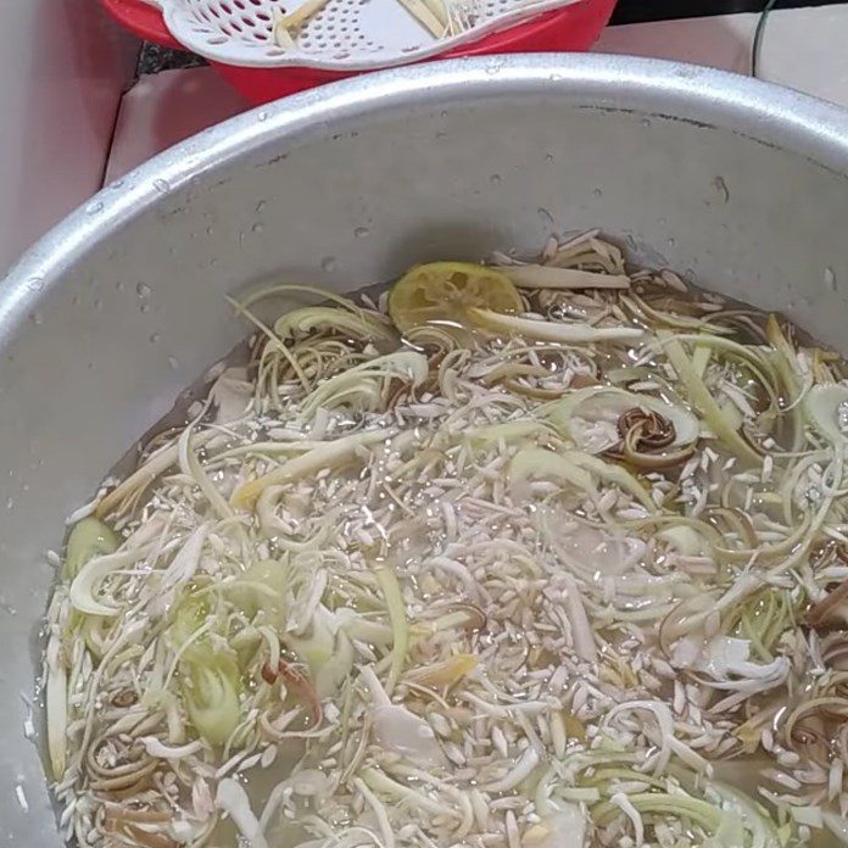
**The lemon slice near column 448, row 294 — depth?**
It's 26.6 inches away.

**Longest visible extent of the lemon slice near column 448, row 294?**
It measures roughly 1.9 inches.

